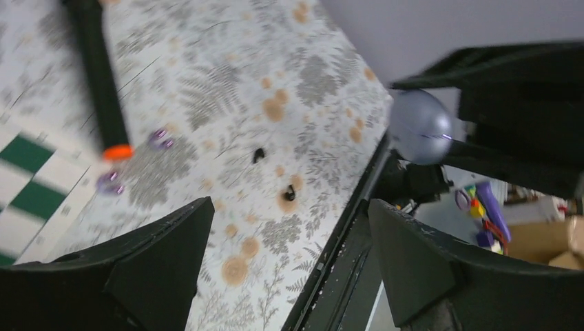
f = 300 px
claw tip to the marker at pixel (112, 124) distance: 30.7 cm
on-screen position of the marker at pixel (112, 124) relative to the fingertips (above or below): above
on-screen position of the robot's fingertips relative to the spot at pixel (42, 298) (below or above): above
